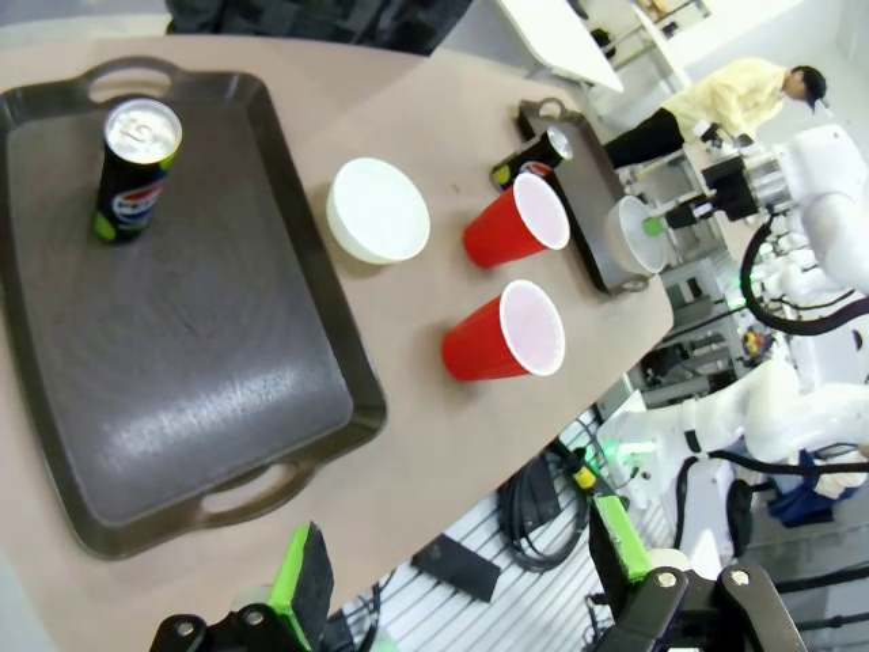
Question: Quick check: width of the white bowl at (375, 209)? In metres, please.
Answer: 0.118 metres

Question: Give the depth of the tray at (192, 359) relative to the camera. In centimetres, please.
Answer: 37.6 centimetres

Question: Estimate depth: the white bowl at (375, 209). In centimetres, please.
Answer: 50.2 centimetres

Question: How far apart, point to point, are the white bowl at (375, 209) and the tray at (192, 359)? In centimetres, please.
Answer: 24.2 centimetres

